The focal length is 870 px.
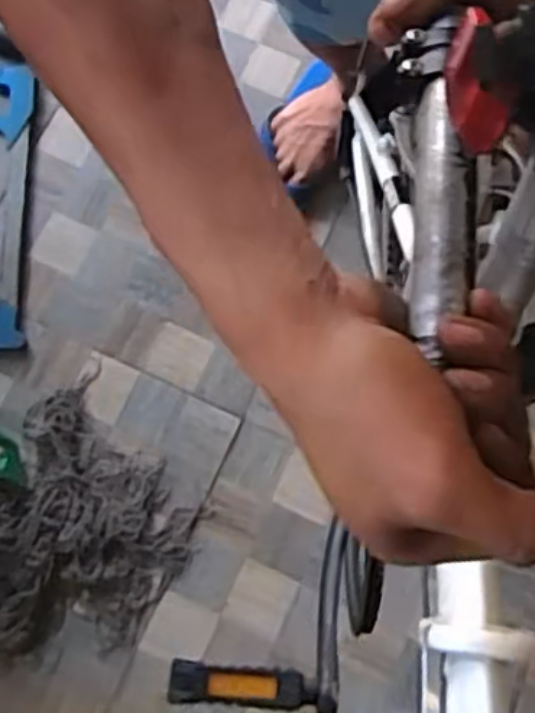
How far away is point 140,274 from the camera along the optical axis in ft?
3.523

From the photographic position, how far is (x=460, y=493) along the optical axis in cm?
27.2

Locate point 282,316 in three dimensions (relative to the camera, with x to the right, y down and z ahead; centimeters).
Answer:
(0.5, -1.5, 29.0)

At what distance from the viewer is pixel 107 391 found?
1.056 meters

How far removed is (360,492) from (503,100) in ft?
0.499

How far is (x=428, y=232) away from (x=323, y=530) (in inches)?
28.63

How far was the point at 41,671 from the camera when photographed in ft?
3.304

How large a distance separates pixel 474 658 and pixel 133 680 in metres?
0.563

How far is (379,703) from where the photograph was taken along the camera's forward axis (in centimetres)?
99.1

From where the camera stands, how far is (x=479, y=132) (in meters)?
0.336

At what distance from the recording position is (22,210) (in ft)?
3.566

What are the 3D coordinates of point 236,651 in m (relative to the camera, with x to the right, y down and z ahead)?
(-0.031, 0.306, 1.007)

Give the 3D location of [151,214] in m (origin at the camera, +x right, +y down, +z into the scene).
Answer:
(-0.042, -0.053, 0.313)

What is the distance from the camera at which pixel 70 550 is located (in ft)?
3.298

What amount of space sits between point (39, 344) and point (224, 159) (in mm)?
803

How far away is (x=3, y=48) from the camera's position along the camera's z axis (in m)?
1.129
